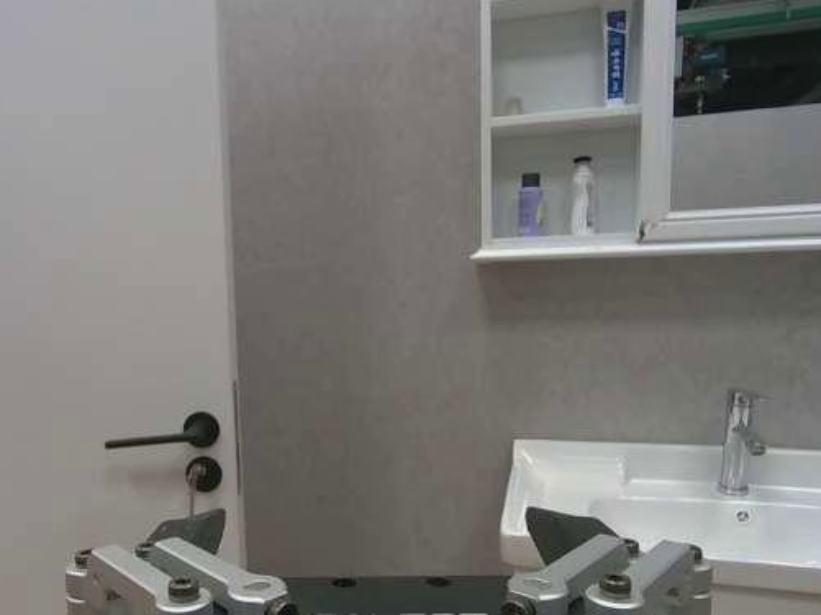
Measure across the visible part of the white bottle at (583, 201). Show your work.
Real span ≈ 12.4 cm
Opposite edges: (583, 156), (583, 235)
Apparent span = 235 - 156 = 79 px
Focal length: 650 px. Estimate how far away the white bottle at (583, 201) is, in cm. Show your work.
Distance from the camera = focal length × real span / apparent span = 650 × 12.4 / 79 = 102.0 cm
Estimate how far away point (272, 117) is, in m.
1.18
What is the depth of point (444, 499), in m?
1.25
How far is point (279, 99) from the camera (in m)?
1.17
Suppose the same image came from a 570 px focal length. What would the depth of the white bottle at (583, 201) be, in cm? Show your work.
Distance from the camera = focal length × real span / apparent span = 570 × 12.4 / 79 = 89.5 cm
